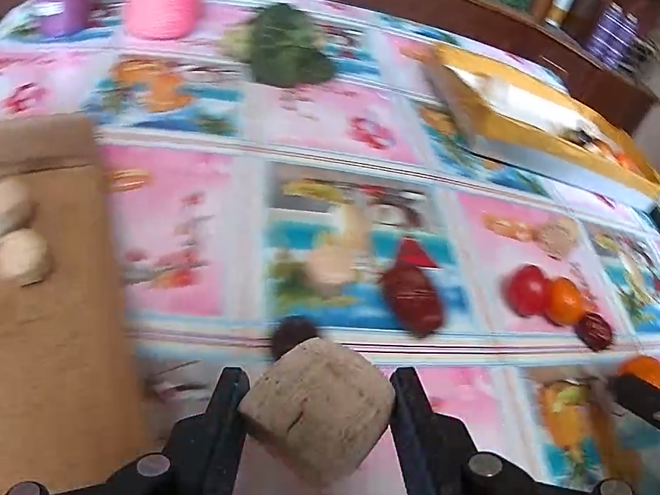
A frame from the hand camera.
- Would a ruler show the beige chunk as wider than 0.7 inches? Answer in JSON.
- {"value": true}
